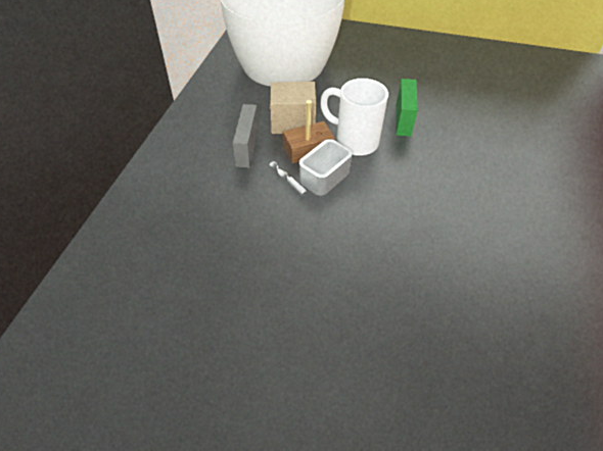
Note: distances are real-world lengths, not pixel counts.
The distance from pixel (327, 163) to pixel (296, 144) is 57 mm.
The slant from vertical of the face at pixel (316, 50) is 11 degrees.
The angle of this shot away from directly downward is 38 degrees.
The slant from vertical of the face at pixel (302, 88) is 90 degrees.
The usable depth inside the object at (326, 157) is 34 mm.
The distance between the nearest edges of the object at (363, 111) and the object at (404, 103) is 30 mm.
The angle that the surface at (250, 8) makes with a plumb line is 11 degrees.
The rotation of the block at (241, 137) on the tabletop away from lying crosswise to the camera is 85 degrees.
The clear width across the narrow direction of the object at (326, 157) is 42 mm.
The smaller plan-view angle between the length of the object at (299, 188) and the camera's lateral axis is 52 degrees.
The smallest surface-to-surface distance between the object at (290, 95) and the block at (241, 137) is 23 mm.
